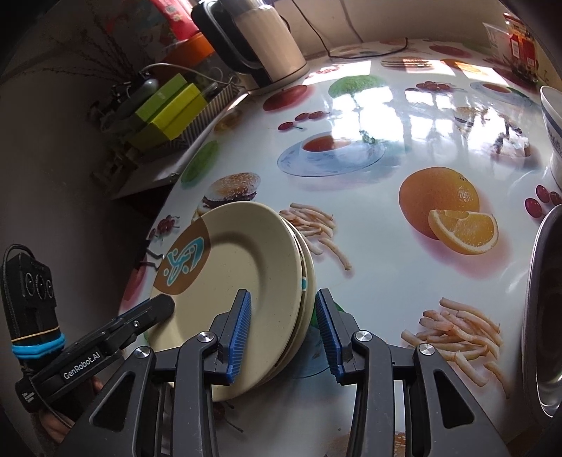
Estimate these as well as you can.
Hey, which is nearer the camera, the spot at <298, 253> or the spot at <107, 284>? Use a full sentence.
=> In the depth comparison of the spot at <298, 253> and the spot at <107, 284>, the closer one is the spot at <298, 253>.
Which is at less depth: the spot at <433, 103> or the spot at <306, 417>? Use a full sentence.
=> Weighing the spot at <433, 103> against the spot at <306, 417> for camera distance, the nearer is the spot at <306, 417>.
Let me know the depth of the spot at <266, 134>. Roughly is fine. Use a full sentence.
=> Relative to the camera, the spot at <266, 134> sits at a depth of 26 cm.
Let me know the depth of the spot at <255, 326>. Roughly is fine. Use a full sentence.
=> The depth of the spot at <255, 326> is 11 cm.
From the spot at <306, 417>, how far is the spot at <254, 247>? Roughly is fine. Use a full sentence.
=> A string stretched from the spot at <306, 417> to the spot at <254, 247> would measure 12 cm.
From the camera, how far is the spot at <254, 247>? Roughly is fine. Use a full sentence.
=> By my estimate, the spot at <254, 247> is 14 cm from the camera.
